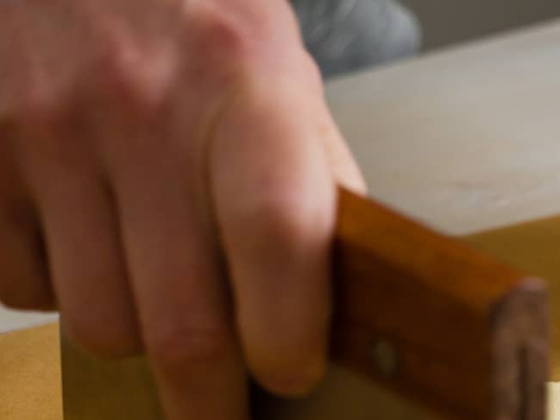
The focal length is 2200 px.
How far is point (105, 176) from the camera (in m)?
0.497
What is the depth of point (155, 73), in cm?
48.8
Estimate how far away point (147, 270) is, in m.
0.492
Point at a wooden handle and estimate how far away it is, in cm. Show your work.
Pixel: (437, 323)
Opposite edges: (336, 230), (544, 414)
Size in pixels = sqrt((544 - 336)^2 + (414 - 230)^2) = 278 px
Real size ≈ 5.9 cm
Distance from the camera = focal length * real size / size in pixels = 2200 * 5.9 / 278 = 46.7 cm
